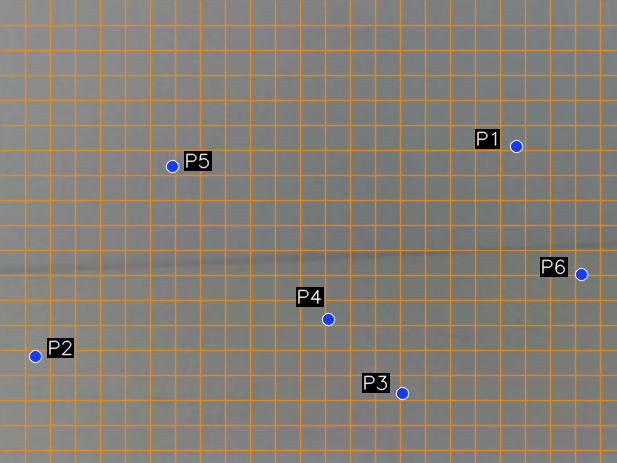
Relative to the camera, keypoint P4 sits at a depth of 0.579 m.
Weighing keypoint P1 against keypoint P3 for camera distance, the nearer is keypoint P3.
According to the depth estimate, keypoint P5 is 0.654 m from the camera.
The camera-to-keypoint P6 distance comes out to 0.602 m.
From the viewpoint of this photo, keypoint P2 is 0.568 m away.
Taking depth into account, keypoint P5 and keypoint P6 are 0.209 m apart.
